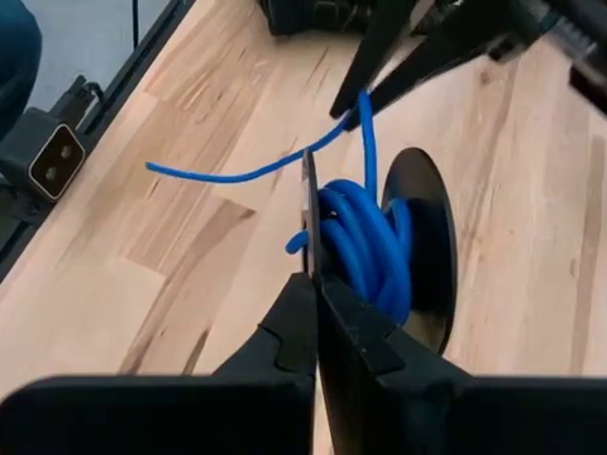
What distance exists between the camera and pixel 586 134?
1.357ft

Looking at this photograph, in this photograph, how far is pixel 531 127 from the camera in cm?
40.4

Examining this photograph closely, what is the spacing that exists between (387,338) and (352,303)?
0.015 meters

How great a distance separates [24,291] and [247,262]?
0.495ft

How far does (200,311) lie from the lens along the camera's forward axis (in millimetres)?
281

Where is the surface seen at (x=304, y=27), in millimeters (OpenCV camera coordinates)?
(0, -184, 372)

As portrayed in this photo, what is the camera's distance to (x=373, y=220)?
0.373 feet

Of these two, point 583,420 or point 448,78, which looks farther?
point 448,78

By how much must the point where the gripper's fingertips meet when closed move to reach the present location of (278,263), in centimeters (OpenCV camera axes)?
(-2.2, 0.9, 19.5)

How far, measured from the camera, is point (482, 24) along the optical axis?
0.155 metres

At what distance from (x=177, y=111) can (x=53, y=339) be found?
0.636 feet

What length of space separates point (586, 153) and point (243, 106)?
0.328 metres

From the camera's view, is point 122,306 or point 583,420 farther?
point 122,306

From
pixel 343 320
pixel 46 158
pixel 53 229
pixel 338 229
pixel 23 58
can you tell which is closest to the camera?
pixel 343 320

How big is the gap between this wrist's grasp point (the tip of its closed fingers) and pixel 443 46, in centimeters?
12.0

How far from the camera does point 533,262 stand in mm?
352

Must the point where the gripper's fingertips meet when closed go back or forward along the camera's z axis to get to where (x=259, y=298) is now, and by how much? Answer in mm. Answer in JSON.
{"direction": "forward", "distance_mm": 183}

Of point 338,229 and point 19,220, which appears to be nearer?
point 338,229

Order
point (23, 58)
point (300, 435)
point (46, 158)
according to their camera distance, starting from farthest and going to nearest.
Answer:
point (23, 58) > point (46, 158) > point (300, 435)

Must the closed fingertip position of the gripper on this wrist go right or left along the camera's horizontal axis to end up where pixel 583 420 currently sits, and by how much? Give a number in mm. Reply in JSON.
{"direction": "right", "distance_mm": 21}

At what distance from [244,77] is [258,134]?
5.8 cm

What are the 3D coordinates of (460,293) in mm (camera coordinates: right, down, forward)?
(122, 52, 328)

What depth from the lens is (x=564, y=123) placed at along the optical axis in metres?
0.413

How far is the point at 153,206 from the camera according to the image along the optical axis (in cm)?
29.9

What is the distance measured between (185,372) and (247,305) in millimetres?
60

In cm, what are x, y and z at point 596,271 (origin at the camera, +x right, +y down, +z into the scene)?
(24.7, 3.7, 36.1)

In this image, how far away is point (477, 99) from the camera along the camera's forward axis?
1.319ft
